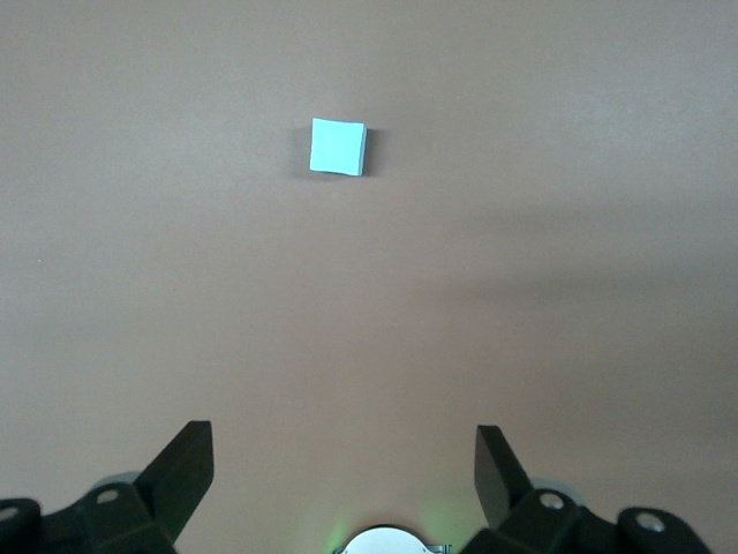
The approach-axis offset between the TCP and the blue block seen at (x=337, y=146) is 390 mm.
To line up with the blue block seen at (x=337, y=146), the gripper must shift left.
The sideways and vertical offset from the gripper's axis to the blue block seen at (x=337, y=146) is 33 mm left and 192 mm up.
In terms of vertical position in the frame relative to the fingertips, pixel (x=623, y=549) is further down.
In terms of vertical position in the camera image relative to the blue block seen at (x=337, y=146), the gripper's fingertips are further down.
